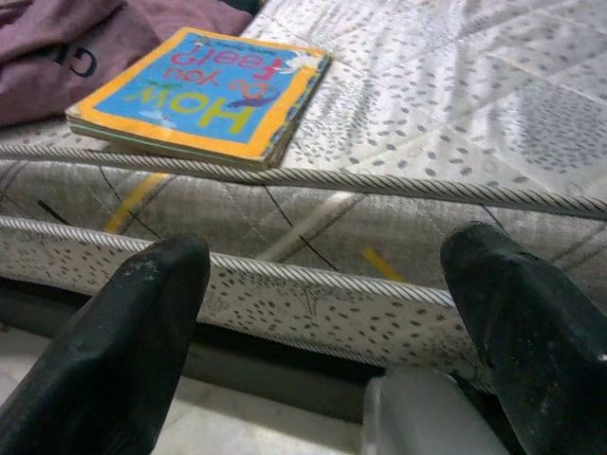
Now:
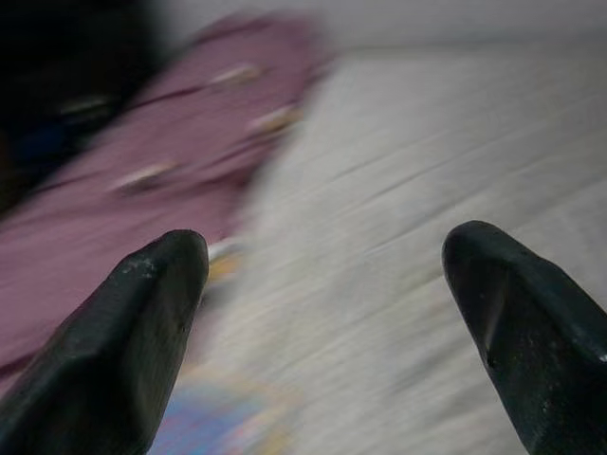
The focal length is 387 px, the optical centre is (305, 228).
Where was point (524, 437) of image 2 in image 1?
on the gripper
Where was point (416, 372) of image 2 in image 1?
[481, 27]
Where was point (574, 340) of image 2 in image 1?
on the gripper
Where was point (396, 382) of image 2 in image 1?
[459, 34]
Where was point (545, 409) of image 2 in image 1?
on the gripper
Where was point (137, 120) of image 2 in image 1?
out of view
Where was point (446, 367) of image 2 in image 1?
[513, 23]
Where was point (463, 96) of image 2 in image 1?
out of view
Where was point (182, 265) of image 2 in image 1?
on the gripper
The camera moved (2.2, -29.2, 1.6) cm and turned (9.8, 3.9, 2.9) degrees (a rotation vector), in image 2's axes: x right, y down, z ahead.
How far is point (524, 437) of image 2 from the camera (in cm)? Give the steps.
Match in image 1: it moves with the camera, so can't triangulate
Depth by eye ≈ 7.0 cm
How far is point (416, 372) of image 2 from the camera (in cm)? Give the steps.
Match in image 1: (481, 27)
Lens distortion: small
Corrected for the turn = (481, 27) rotated by (-9.8, -3.9, -2.9) degrees = (432, 102)
Parallax in y = 102 − 372 = -270 px
Pixels from centre = 102 − 228 = -126 px
Depth = (focal length × move down − pixels from centre × move ahead) ÷ parallax = (387 × (-29.2) − (-126) × 1.6) ÷ (-270) = (-11300.4 − (-201.6)) ÷ (-270) = -11098.8 ÷ (-270) = 41.1 cm
